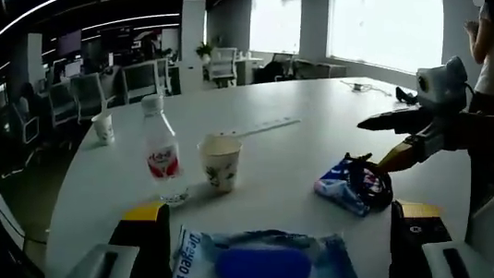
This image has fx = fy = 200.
The cup at 221,163 length, in centimeters? Just the number. Answer: 8.9
